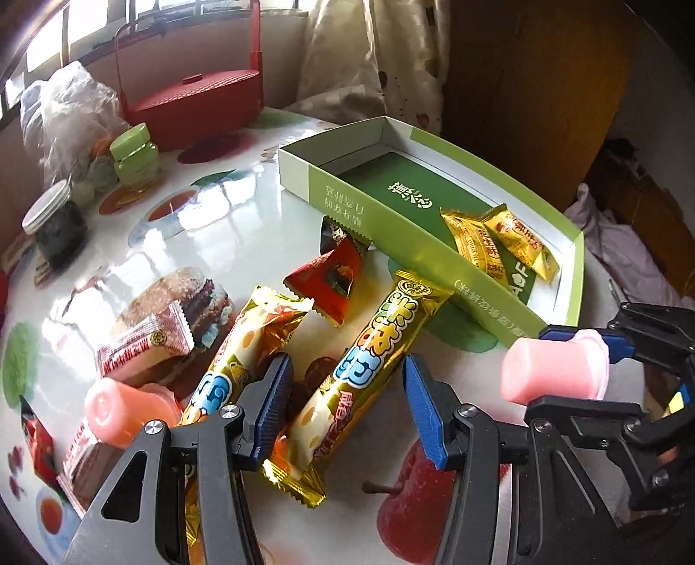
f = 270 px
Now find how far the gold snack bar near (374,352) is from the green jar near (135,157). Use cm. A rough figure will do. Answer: 30
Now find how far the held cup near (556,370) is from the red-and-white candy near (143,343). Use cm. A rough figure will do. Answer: 19
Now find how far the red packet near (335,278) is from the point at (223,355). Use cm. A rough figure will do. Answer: 7
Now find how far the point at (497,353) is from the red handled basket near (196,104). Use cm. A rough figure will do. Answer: 40
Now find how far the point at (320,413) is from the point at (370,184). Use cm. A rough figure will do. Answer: 19
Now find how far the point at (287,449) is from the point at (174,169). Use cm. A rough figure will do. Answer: 30
